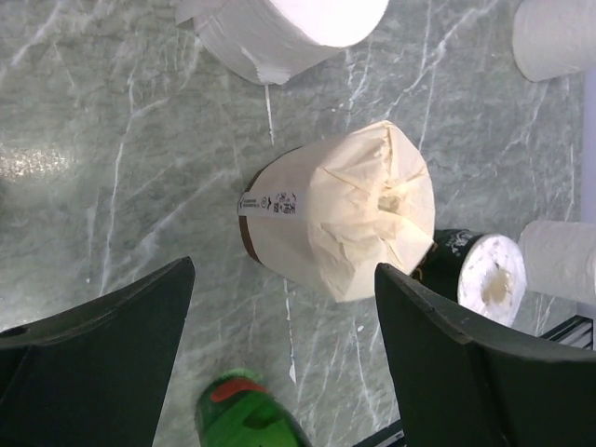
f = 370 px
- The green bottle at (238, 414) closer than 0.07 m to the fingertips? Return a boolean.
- False
